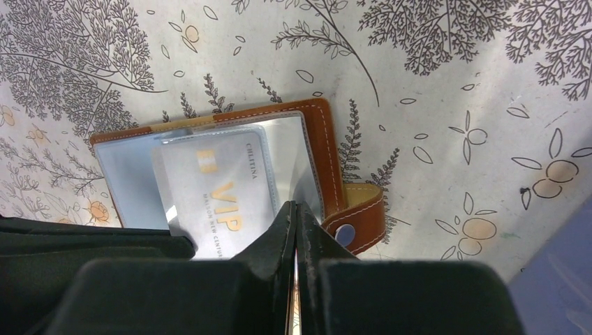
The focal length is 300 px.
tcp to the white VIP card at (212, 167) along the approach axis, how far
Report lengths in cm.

1.5

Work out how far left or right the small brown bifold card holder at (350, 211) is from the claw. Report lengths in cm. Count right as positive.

2.4

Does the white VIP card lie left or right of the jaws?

left

